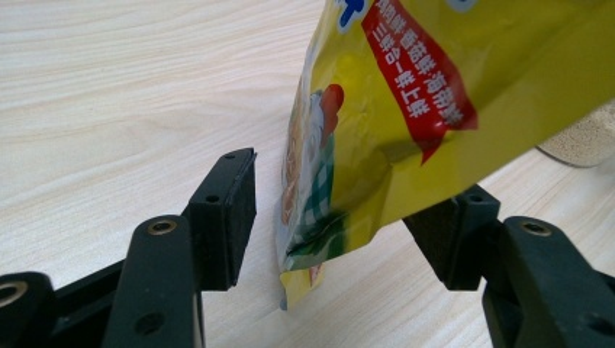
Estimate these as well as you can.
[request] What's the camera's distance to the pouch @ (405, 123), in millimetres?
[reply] Maybe 59 millimetres.
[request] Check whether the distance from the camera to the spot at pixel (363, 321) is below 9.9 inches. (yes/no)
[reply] yes
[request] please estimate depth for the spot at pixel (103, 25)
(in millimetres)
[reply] 235 millimetres or so.
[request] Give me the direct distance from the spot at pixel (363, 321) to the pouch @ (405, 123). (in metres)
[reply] Just about 0.118 metres.
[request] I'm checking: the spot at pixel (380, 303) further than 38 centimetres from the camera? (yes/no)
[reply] no
